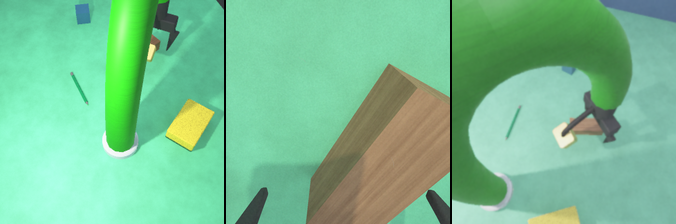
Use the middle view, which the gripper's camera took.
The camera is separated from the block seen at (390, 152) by 7.9 centimetres.
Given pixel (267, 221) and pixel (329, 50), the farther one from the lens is pixel (267, 221).
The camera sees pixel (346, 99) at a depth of 10.4 centimetres.
